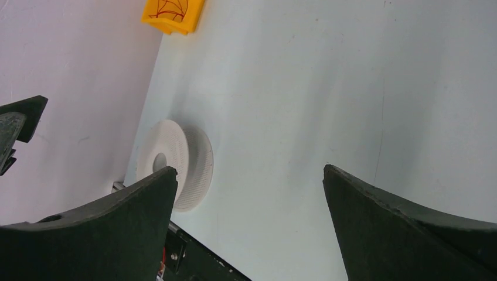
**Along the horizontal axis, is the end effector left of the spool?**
Nope

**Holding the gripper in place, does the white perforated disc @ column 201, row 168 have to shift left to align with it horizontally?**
Nope

